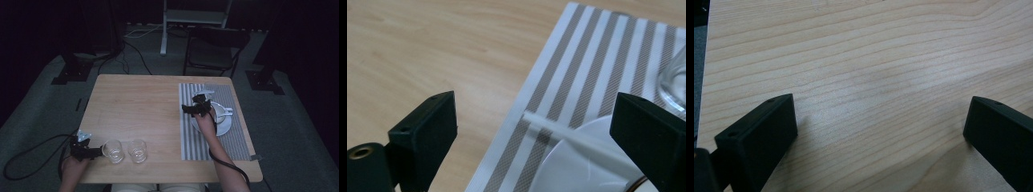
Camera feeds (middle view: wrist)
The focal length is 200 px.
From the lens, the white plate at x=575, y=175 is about 162 mm away.
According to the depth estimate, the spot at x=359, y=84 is 232 mm from the camera.
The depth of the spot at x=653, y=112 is 75 mm.
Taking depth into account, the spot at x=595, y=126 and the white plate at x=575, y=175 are 46 mm apart.
